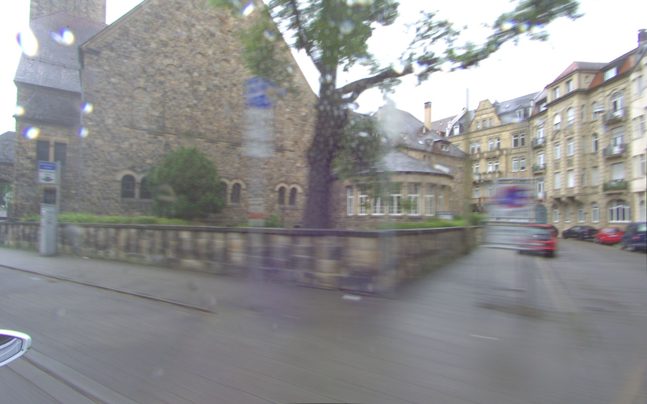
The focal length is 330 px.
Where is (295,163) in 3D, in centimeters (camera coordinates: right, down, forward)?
(-235, -346, 2680)

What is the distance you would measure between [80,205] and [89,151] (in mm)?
3636

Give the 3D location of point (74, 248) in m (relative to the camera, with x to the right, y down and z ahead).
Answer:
(-8.66, 1.37, 11.51)

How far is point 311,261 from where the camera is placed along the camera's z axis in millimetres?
6555

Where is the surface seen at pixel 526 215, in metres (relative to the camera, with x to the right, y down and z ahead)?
(3.29, 0.12, 5.39)

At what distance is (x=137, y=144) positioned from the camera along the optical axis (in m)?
20.6

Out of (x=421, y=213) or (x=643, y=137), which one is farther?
(x=643, y=137)

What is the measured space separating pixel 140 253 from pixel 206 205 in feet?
35.7

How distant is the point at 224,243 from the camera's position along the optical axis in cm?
776

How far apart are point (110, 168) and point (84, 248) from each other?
10.3 m

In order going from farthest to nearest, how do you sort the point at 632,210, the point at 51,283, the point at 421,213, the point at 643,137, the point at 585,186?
the point at 585,186
the point at 632,210
the point at 643,137
the point at 421,213
the point at 51,283

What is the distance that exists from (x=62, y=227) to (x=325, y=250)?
11301 mm

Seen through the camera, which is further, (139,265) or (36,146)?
(36,146)

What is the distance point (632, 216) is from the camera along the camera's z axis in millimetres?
33122

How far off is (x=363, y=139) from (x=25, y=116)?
67.1 ft

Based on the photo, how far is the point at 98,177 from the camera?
19.4 metres

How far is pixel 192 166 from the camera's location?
66.0 ft

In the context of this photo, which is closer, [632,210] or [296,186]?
[296,186]

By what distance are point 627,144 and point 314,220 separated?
127ft

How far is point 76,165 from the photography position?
68.1 ft

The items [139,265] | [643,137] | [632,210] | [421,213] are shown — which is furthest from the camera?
[632,210]

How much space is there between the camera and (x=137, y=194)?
2067cm

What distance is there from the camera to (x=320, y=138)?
11.6m
